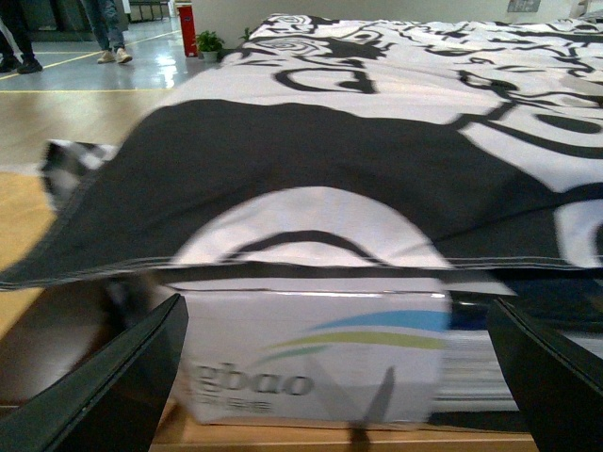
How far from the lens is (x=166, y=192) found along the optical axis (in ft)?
0.622

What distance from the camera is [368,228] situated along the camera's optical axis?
0.601 ft

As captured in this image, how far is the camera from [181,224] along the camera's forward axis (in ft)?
0.586

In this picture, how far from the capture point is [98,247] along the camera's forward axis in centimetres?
16.7

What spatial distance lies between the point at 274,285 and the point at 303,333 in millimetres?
30

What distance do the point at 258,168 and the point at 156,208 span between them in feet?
0.179

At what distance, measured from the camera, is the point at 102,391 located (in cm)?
6.6

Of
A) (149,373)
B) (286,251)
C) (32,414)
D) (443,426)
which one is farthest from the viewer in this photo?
(443,426)

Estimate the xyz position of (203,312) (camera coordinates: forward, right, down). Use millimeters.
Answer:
(186, -48, 40)

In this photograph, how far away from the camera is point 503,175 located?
194 millimetres

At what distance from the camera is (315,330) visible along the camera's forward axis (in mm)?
192

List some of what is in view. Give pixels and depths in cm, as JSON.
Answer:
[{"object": "box", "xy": [311, 358], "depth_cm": 20.1}]

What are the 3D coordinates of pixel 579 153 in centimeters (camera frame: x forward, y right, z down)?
(20.8, 15.6, -4.4)

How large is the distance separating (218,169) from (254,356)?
0.100 m

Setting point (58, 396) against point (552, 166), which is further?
point (552, 166)

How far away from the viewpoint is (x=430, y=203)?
18.6 centimetres
